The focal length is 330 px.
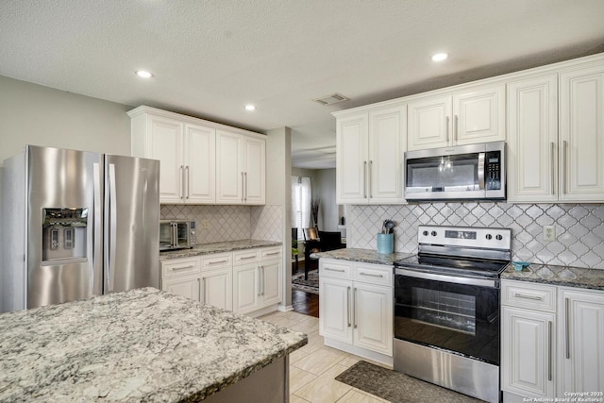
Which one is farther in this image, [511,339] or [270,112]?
[270,112]

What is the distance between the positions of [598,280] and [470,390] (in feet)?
3.63

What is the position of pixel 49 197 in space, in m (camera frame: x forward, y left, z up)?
(2.27, 1.73, 0.03)

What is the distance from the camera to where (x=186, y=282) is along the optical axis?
3279 millimetres

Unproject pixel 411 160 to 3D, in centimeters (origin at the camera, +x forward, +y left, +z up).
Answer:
(290, -97, 36)

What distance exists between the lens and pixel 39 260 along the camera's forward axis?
224 centimetres

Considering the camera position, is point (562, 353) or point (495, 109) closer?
point (562, 353)

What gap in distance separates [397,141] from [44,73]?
2974 mm

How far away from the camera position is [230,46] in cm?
224

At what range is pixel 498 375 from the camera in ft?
7.34

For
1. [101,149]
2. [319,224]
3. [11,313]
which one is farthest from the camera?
[319,224]

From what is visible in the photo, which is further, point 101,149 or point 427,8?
point 101,149

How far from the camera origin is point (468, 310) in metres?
2.35

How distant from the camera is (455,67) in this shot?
257 centimetres

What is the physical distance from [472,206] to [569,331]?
3.84 ft

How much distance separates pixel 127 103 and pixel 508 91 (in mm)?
3444

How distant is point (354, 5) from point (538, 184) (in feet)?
5.92

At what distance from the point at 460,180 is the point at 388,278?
3.25 feet

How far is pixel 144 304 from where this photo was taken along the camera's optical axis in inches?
61.1

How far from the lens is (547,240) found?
257cm

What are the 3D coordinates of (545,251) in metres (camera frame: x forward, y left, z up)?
(2.59, -1.91, -0.39)

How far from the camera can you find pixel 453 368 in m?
2.42

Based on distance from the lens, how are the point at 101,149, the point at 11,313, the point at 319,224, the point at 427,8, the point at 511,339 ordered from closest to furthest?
1. the point at 11,313
2. the point at 427,8
3. the point at 511,339
4. the point at 101,149
5. the point at 319,224
